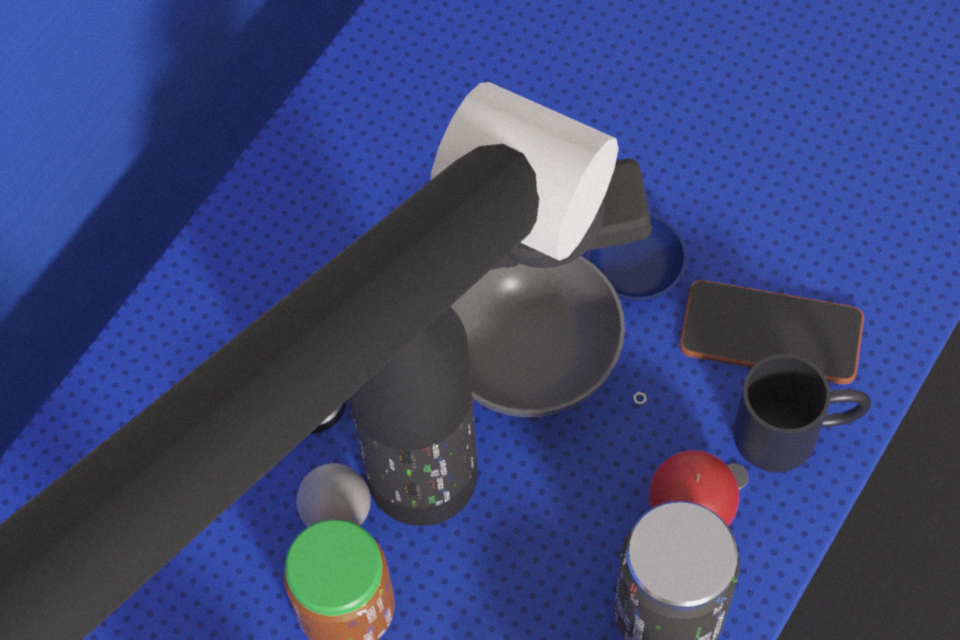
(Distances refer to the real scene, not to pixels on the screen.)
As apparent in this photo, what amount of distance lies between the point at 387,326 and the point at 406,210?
2.70 inches

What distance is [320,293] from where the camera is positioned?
0.719 meters

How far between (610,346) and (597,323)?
0.095 ft

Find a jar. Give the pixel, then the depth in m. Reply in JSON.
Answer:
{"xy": [339, 582], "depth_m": 1.297}

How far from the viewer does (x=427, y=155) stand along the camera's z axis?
157.4 centimetres

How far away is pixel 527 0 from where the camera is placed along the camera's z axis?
164.4cm

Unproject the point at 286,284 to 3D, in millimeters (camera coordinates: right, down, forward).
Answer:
(-162, -30, 1521)

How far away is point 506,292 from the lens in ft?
4.907

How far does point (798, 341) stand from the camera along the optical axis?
1.474m

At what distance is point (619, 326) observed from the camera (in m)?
1.441

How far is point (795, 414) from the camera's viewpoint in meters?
1.450

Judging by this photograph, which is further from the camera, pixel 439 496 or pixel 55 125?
pixel 55 125

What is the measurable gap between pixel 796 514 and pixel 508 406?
0.240m

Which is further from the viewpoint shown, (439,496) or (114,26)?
(114,26)

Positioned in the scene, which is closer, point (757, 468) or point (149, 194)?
point (757, 468)

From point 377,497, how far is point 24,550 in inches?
32.37

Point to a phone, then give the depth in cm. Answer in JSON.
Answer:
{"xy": [770, 328], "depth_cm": 148.0}

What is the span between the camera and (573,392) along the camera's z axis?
1.452 m

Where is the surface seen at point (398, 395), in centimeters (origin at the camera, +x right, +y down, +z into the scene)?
(-5.4, 5.0, 120.9)
